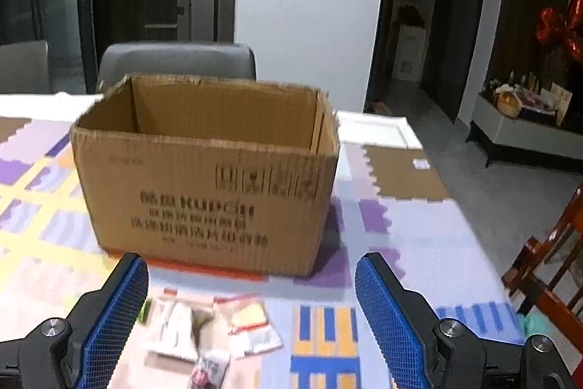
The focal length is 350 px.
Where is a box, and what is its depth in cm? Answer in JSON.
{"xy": [208, 180], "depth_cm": 28.2}
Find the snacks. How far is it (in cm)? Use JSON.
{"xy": [199, 383], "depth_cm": 22.6}
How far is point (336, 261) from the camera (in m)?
0.363
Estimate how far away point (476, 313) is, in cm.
29.0
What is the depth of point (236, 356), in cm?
26.5
